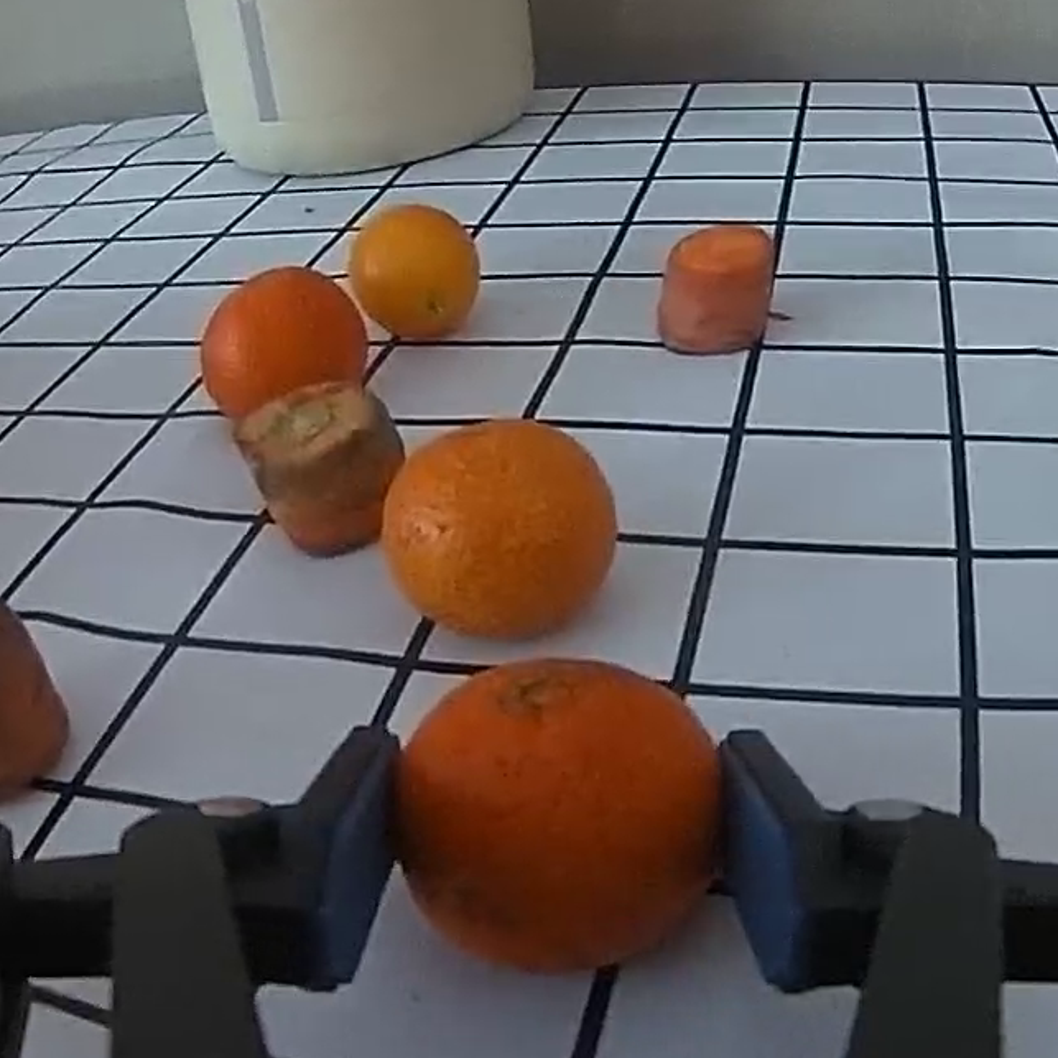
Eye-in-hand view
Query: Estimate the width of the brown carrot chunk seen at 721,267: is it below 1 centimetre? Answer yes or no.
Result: no
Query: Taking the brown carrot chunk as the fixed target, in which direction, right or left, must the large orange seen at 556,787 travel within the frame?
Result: right
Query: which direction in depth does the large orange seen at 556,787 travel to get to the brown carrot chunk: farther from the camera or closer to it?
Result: farther
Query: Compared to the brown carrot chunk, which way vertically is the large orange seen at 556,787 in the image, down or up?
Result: down
